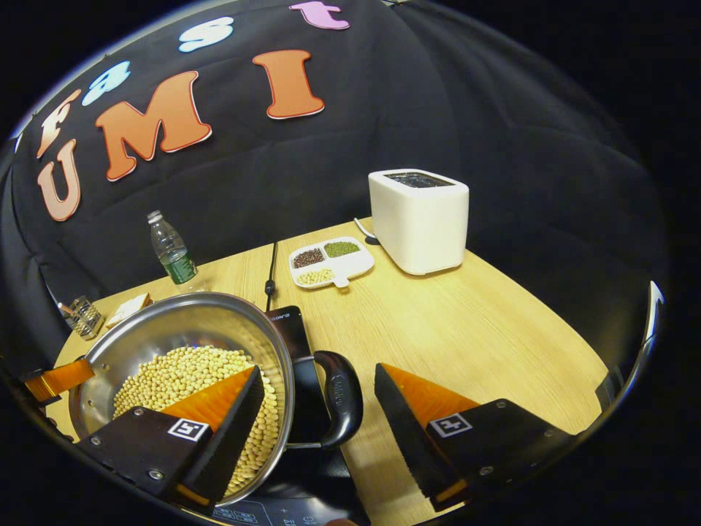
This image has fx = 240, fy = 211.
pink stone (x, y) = Can't see any pink stone
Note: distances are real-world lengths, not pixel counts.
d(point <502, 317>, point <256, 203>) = 62.8 centimetres
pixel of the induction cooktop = <293, 329>
